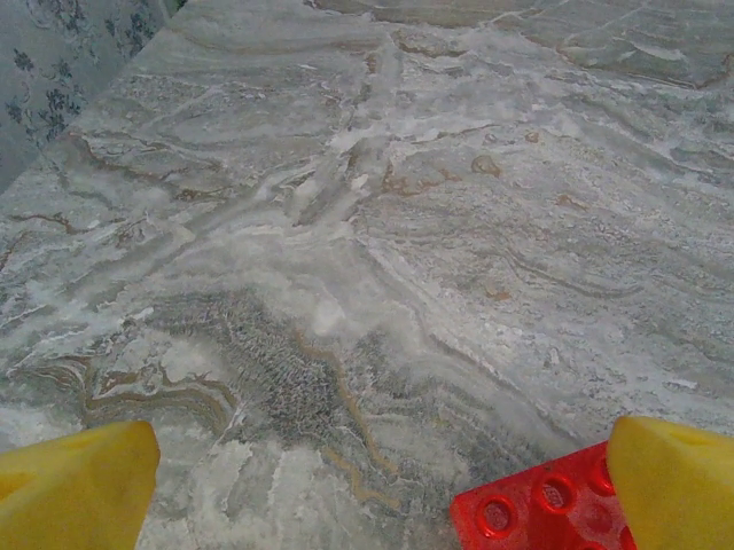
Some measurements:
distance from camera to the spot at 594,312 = 168 mm
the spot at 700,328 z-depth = 162 mm
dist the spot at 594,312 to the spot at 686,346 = 32 mm
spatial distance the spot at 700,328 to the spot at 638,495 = 106 mm
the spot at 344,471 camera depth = 139 mm
